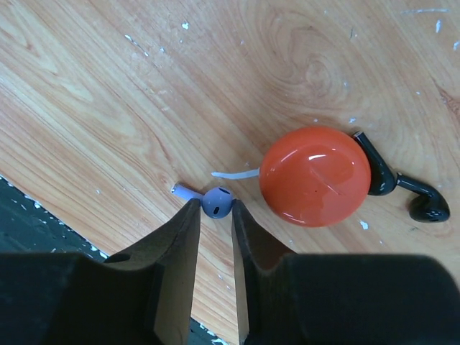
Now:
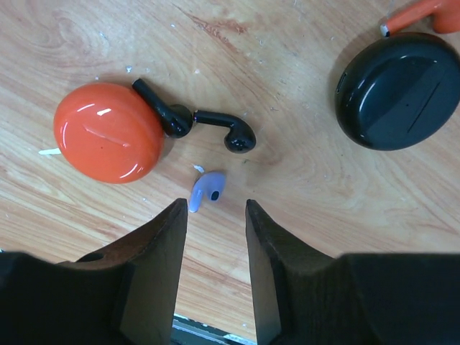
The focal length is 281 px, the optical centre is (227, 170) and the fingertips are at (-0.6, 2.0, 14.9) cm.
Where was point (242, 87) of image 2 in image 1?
[451, 161]
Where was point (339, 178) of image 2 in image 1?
out of view
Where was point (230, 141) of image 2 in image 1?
[425, 210]
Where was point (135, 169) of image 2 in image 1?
[333, 218]
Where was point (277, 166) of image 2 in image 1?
[441, 239]
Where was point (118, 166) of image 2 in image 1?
[321, 212]
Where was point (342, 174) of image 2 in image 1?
out of view
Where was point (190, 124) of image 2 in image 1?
[394, 186]
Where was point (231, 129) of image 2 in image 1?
[425, 198]
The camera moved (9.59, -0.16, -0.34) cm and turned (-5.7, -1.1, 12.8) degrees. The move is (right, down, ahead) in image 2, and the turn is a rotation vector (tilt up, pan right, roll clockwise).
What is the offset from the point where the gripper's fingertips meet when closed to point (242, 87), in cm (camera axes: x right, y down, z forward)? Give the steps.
Same point in image 1: (451, 161)
Lens distortion: small
Corrected for the turn = (451, 161) rotated by (5.7, 1.1, -12.8) degrees = (453, 81)
Disparity in x = 453 - 242 = 211 px
Pixels from centre = 453 - 227 = 226 px
Depth = (focal length · move right - pixels from centre · move ahead) / disparity = (281 · 9.59 - 226 · (-0.34)) / 211 = (2694.79 - (-76.84)) / 211 = 2771.63 / 211 = 13.1 cm
Right of the camera = (x - centre x) · depth / focal length = (242 - 227) · 13.1 / 281 = 0.7 cm
Down from the camera = (y - centre y) · depth / focal length = (87 - 170) · 13.1 / 281 = -3.9 cm
Offset = (right, down, depth) - fingertips = (0.7, -3.9, 13.1) - (-0.6, 2.0, 14.9) = (1.3, -5.9, -1.8) cm
Between the fingers? no
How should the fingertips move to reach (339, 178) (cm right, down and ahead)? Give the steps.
Same point in image 1: out of view, so can't triangulate
Depth by eye ≈ 15.6 cm
Right of the camera = (x - centre x) · depth / focal length = (339 - 227) · 15.6 / 281 = 6.2 cm
Down from the camera = (y - centre y) · depth / focal length = (178 - 170) · 15.6 / 281 = 0.4 cm
Offset = (right, down, depth) - fingertips = (6.2, 0.4, 15.6) - (-0.6, 2.0, 14.9) = (6.8, -1.6, 0.7) cm
Between the fingers? no
